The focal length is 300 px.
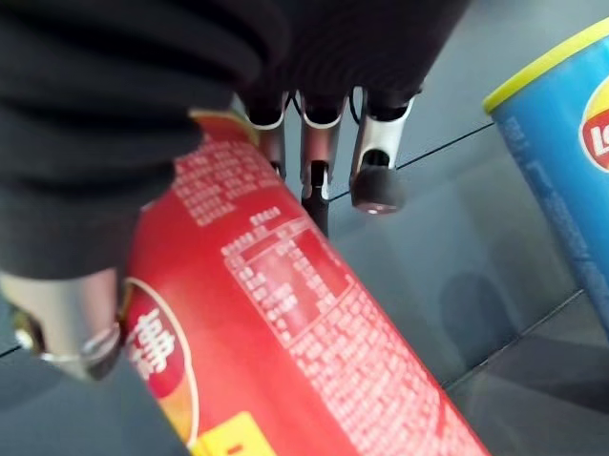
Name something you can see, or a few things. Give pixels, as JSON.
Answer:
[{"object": "blue can", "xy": [572, 160]}]

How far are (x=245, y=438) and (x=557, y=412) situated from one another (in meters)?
0.270

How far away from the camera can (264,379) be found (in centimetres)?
7.4

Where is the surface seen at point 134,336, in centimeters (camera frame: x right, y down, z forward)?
(-4.7, 3.0, 7.9)

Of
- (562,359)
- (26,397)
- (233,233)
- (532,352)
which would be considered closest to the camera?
(233,233)

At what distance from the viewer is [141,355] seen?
0.079 m

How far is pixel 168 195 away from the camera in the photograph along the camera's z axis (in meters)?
0.084

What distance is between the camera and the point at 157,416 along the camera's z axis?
251mm

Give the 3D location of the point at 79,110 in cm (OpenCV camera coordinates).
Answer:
(-3.2, -1.7, 4.2)

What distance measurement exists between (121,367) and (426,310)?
30.5cm

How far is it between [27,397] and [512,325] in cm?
47.9

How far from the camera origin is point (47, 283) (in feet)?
0.181

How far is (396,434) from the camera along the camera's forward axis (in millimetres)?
79

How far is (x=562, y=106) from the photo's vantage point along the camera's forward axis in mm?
163

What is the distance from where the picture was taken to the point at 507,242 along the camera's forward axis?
1.237 ft

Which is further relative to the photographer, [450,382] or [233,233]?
[450,382]

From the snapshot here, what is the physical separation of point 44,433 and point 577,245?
0.406m

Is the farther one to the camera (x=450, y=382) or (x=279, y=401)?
(x=450, y=382)
